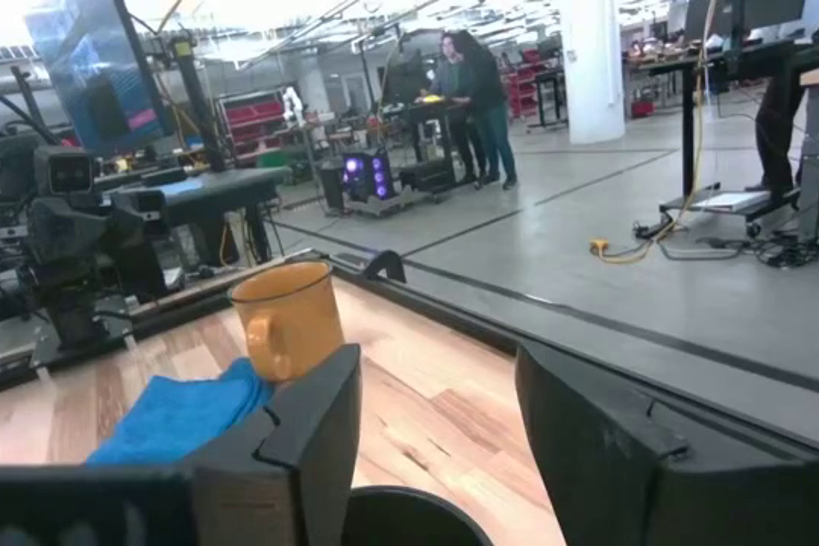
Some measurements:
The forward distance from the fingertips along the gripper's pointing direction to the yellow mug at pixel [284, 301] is 34 cm.
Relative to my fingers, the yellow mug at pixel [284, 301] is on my left.
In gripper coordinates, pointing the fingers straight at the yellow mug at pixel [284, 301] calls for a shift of 11 cm to the left and 13 cm down.
